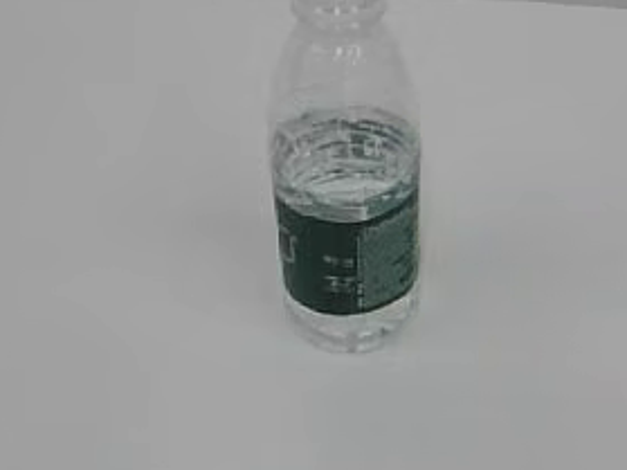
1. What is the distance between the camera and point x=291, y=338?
It's roughly 49.2 cm from the lens.
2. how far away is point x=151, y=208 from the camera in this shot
It's 55.4 cm away.
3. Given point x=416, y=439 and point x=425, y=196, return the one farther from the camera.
Point x=425, y=196 is the more distant one.
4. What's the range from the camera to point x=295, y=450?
About 44.9 cm.
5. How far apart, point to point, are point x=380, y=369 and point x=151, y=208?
Estimated: 14.9 cm.
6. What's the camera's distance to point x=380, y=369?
Close to 47.7 cm.
